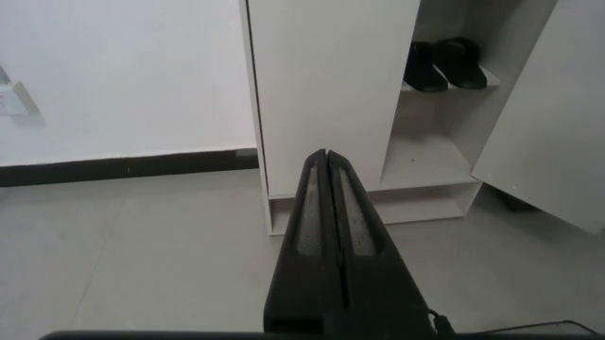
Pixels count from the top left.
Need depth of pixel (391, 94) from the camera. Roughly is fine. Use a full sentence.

Pixel (391, 94) sits 51 cm from the camera.

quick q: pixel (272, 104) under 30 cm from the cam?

no

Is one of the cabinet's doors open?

Yes, the door on the right side of the cabinet is open.

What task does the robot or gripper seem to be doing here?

It seems to be working at a shoe cabinet, perhaps opening or closing its door or handling the footwear inside.

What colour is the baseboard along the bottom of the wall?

The baseboard is black.

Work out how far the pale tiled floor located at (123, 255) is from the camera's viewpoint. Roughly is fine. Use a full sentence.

The distance between the lens and the pale tiled floor located at (123, 255) is 69 cm.

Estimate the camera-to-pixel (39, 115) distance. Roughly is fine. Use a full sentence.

Along the camera's viewing axis, pixel (39, 115) is 73 cm out.

